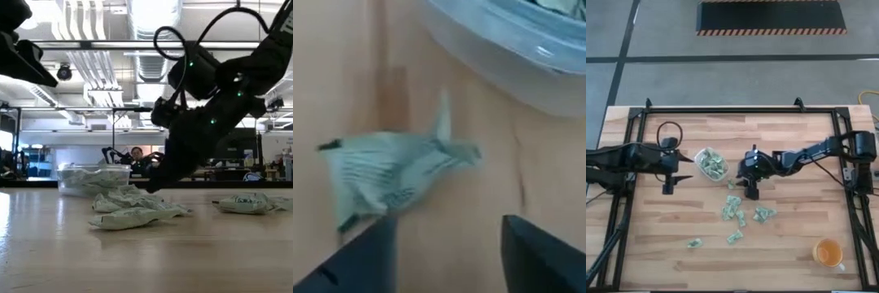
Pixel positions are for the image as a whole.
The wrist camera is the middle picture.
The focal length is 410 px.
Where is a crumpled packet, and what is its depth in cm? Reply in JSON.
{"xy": [391, 171], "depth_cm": 11.8}
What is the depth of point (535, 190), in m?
0.121
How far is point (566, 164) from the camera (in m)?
0.124
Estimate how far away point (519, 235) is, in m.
0.093
